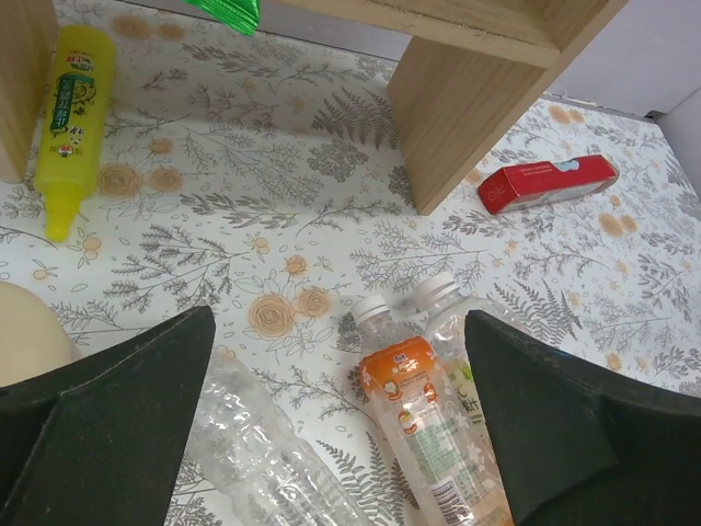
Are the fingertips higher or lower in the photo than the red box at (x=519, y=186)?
Lower
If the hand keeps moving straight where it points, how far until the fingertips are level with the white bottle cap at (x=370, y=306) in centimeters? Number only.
12.3
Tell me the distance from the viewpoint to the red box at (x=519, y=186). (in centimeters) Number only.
48.6
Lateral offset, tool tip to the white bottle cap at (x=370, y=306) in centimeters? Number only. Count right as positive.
2.5
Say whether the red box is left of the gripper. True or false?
False
